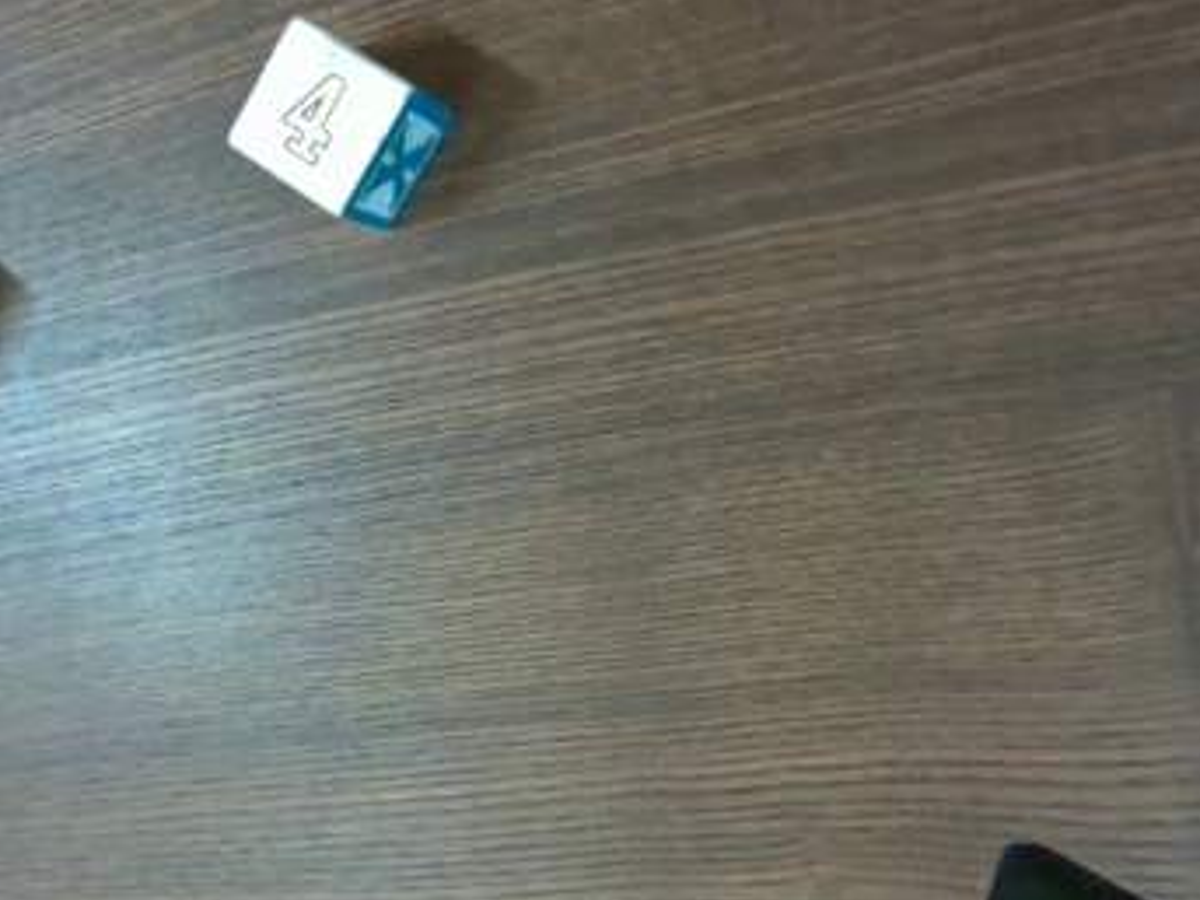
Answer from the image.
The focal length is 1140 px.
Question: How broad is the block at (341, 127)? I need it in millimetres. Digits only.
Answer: 39

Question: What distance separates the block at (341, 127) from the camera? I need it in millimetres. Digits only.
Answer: 228

